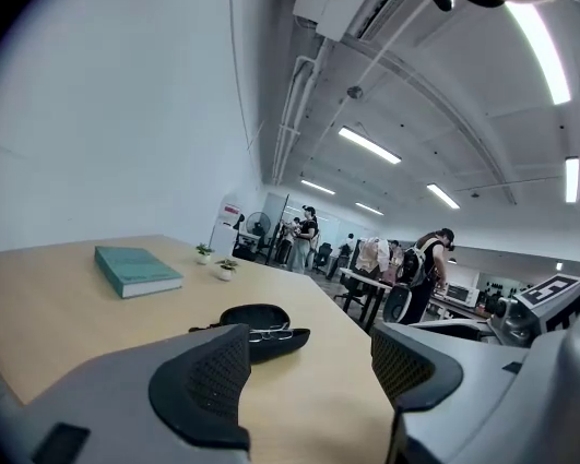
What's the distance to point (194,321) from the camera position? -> 0.3 m.
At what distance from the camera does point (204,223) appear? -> 1.8 m.
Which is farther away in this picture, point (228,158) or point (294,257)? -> Point (294,257).
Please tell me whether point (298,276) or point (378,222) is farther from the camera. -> Point (378,222).
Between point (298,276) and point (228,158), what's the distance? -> 1.7 m.
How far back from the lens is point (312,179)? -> 5.4 m.
